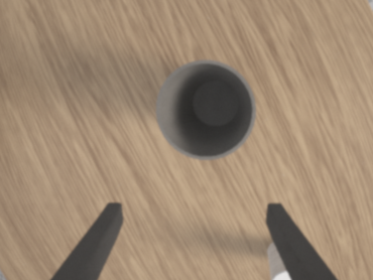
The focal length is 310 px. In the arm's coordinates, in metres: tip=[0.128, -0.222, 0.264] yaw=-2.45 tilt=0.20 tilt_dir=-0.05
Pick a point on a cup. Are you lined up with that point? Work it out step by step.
Cup: pixel (206, 110)
Spot straight below the gripper: (219, 149)
Error right in the image ≈ -0.015 m
Error up in the image ≈ 0.046 m
Image right, in the arm's axes = (cos(yaw), sin(yaw)) = (cos(-2.45), sin(-2.45)) = (-0.770, -0.638)
Image up, in the arm's axes = (-sin(yaw), cos(yaw)) = (0.638, -0.770)
Move = error right × image right + error up × image up = -0.015 × (-0.770, -0.638) + 0.046 × (0.638, -0.770) = (0.041, -0.026) m
New position = tip + move = (0.128, -0.222) + (0.041, -0.026) = (0.169, -0.248) m
Length of the move = √(0.041² + (-0.026)²) = 0.049 m
Lined up (within 0.02 m)? 0.049 ≥ 0.02, so no
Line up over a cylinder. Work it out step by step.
Cylinder: pixel (278, 272)
Spot straight below the gripper: (219, 149)
Error right in the image ≈ 0.073 m
Error up in the image ≈ -0.119 m
Image right, in the arm's axes = (cos(yaw), sin(yaw)) = (cos(-2.45), sin(-2.45)) = (-0.770, -0.638)
Image up, in the arm's axes = (-sin(yaw), cos(yaw)) = (0.638, -0.770)
Move = error right × image right + error up × image up = 0.073 × (-0.770, -0.638) + (-0.119) × (0.638, -0.770) = (-0.132, 0.045) m
New position = tip + move = (0.128, -0.222) + (-0.132, 0.045) = (-0.004, -0.177) m
Length of the move = √((-0.132)² + 0.045²) = 0.139 m
Lined up before the move (within 0.02 m)? 0.139 ≥ 0.02, so no
